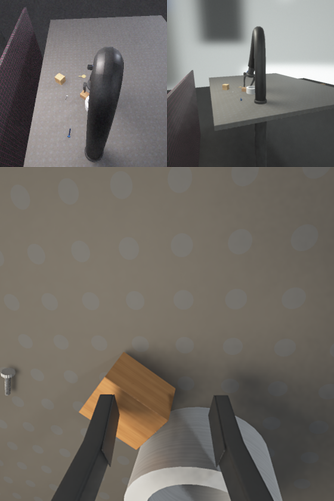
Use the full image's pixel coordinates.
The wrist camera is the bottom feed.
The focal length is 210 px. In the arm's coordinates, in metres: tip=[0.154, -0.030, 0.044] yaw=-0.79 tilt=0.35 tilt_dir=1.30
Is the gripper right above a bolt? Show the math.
Bolt: pixel (8, 374)
Where the gripper would land: (172, 372)
Gap right in the image ≈ -0.135 m
Gap up in the image ≈ -0.014 m
Image right, in the arm's axes = (cos(yaw), sin(yaw)) = (cos(-0.79), sin(-0.79)) = (0.704, -0.710)
Image up, in the arm's axes = (-sin(yaw), cos(yaw)) = (0.710, 0.704)
Move = gap right · image right + gap up · image up = -0.135 · (0.704, -0.710) + (-0.014) · (0.710, 0.704) = (-0.105, 0.086) m
Target = tip + move = (0.154, -0.030) + (-0.105, 0.086) = (0.049, 0.056) m
Distance to move = √((-0.105)² + 0.086²) = 0.136 m
Lined up (within 0.02 m)? 0.136 ≥ 0.02, so no
